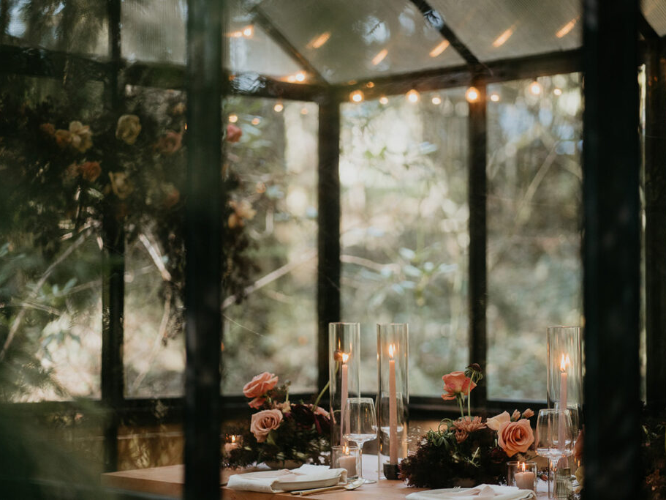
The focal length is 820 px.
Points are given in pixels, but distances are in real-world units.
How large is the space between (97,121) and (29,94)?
27cm

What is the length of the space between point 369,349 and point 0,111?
11.7 feet

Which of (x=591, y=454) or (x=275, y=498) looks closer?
(x=591, y=454)

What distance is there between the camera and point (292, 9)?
3.89 m

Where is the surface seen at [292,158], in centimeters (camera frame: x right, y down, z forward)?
(-22, -48, 437)

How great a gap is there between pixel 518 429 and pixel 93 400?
1.36 meters

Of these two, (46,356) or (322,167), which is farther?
(322,167)

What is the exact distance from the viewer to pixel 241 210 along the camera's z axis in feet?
13.3

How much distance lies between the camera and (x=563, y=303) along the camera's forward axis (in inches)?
211

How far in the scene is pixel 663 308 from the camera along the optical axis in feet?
11.1

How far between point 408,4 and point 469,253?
1210mm

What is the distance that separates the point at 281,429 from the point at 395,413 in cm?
39

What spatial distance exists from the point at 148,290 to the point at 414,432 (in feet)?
3.71

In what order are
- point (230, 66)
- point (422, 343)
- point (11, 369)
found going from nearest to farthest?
1. point (11, 369)
2. point (230, 66)
3. point (422, 343)

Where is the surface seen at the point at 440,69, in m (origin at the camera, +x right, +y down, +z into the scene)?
(0.52, -0.88, 4.01)

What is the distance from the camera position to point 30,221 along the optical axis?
2.36 meters

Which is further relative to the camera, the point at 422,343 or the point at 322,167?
the point at 422,343

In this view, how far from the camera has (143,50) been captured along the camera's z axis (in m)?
2.89

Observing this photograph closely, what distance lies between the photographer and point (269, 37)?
3.96 meters

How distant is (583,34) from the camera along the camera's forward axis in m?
1.06

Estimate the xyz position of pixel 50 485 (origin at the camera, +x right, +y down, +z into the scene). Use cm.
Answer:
(-67, 56, 197)

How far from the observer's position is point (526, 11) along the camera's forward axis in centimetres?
365

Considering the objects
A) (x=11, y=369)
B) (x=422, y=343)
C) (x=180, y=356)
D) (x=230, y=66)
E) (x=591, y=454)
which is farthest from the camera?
(x=422, y=343)
